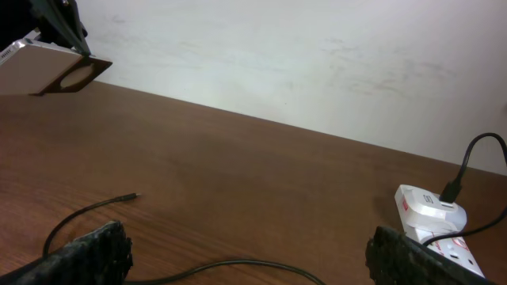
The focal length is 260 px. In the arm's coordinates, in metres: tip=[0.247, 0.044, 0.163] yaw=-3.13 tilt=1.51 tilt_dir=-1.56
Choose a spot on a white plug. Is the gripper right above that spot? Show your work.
White plug: pixel (433, 218)
Where the gripper would land: below the picture
Offset right in the picture ≈ 0.240 m
Offset up in the picture ≈ 0.168 m
Picture right, in the arm's axes = (cos(yaw), sin(yaw)) = (cos(-3.13), sin(-3.13)) = (-1.000, -0.012)
Picture up, in the arm's axes = (-sin(yaw), cos(yaw)) = (0.012, -1.000)
Move = offset right * picture right + offset up * picture up = 0.240 * (-1.000, -0.012) + 0.168 * (0.012, -1.000) = (-0.238, -0.171) m
Target = tip + move = (0.247, 0.044) + (-0.238, -0.171) = (0.009, -0.127) m
Distance to move = sqrt((-0.238)^2 + (-0.171)^2) = 0.293 m
Lined up (within 0.02 m)? 0.293 >= 0.02, so no
